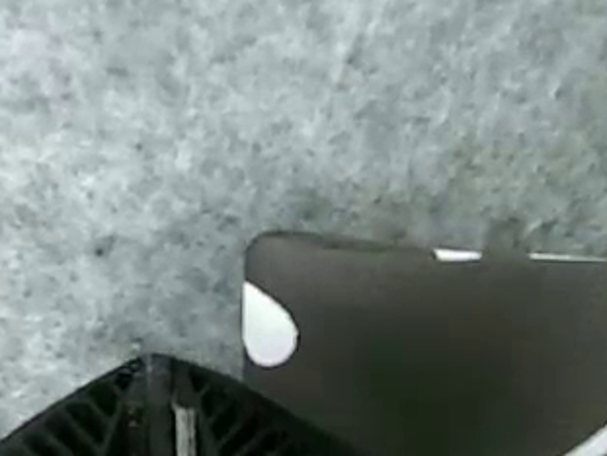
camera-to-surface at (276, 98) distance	10.8 cm
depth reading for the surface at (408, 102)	11.1 cm
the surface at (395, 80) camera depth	10.9 cm
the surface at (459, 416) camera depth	11.7 cm
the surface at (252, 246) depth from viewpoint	11.2 cm
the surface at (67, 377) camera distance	11.5 cm
